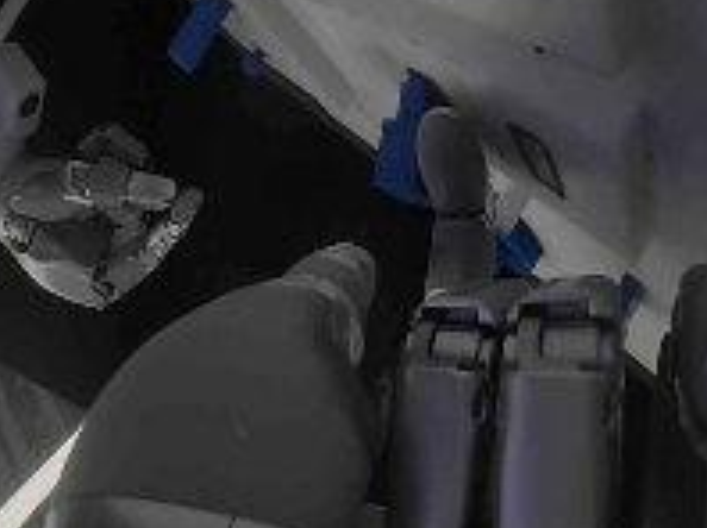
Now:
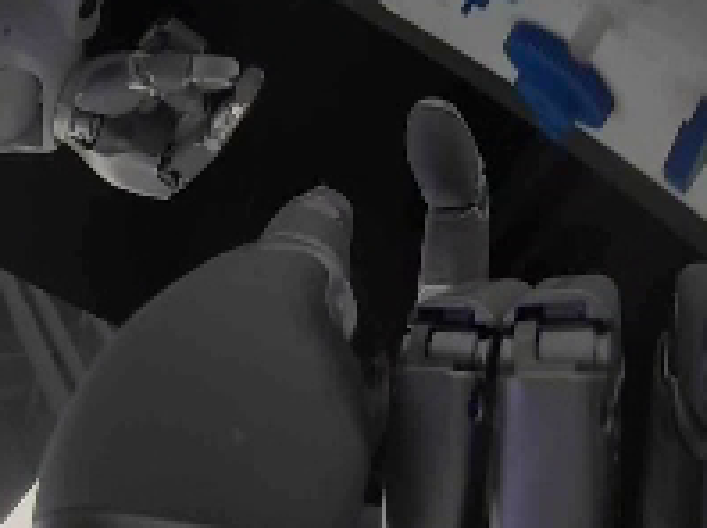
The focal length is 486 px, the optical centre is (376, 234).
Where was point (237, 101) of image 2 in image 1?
[174, 221]
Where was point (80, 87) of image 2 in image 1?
[16, 189]
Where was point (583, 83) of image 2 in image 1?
[510, 237]
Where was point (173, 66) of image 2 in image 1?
[110, 179]
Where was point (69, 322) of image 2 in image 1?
[7, 384]
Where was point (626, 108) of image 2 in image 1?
[555, 261]
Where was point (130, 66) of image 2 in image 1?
[67, 175]
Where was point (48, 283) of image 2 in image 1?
out of view
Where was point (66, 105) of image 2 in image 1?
[1, 204]
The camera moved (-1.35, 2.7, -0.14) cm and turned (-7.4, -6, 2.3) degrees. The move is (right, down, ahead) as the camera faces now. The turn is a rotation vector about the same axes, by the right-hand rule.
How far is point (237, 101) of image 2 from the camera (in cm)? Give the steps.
In image 1: (174, 221)
Lens distortion: too large to triangulate
Depth ≈ 34.5 cm
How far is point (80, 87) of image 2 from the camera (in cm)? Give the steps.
In image 1: (16, 189)
Lens distortion: too large to triangulate
Depth ≈ 30.7 cm
